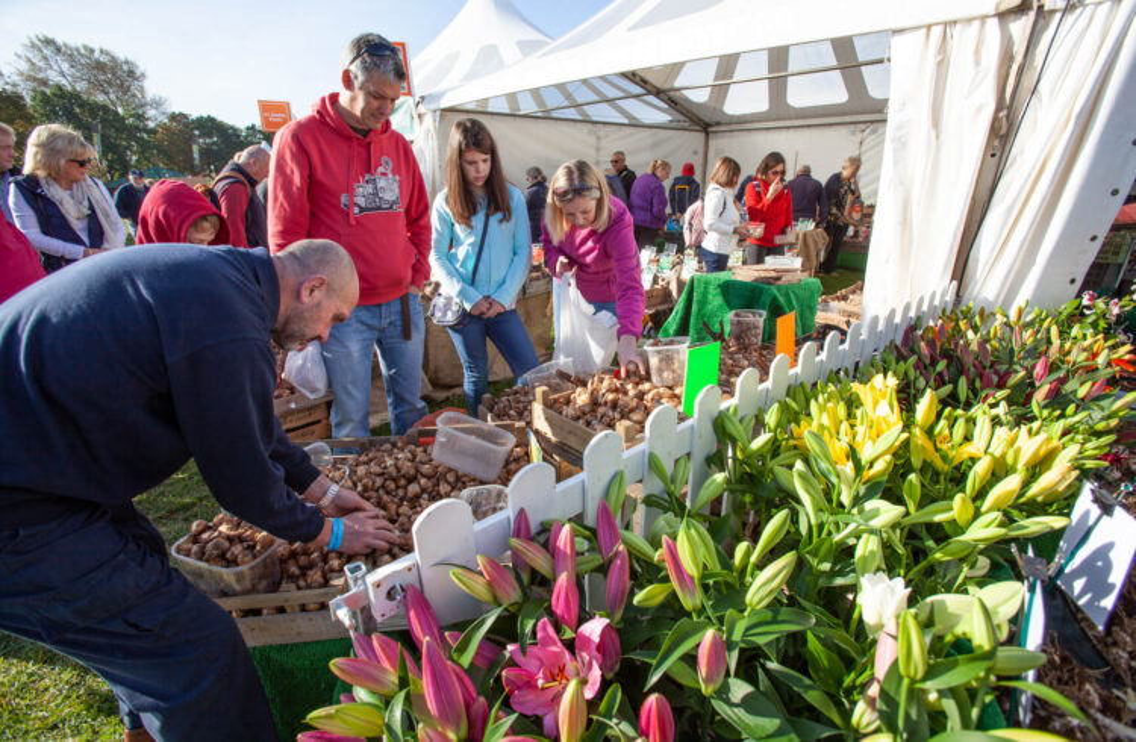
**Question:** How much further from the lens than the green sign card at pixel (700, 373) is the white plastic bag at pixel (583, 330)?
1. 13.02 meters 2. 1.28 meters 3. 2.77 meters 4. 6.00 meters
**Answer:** 2

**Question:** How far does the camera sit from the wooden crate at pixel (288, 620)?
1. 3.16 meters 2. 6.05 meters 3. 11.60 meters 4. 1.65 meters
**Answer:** 4

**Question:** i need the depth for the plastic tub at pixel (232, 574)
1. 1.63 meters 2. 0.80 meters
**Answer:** 1

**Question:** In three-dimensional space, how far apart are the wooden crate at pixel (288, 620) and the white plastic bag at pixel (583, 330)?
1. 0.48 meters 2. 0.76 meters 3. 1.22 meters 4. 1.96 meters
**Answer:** 4

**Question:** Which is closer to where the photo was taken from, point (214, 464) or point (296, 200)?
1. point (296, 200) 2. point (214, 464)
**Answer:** 2

